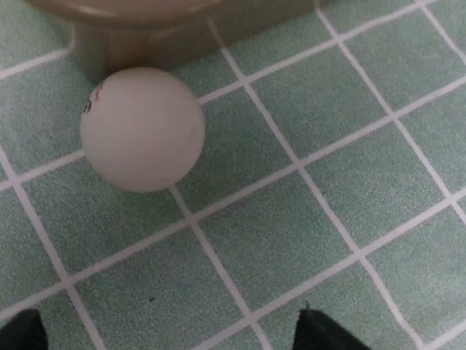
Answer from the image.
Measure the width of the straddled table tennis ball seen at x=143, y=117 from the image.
1.5 inches wide.
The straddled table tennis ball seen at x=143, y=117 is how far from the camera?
Maybe 6.2 inches.
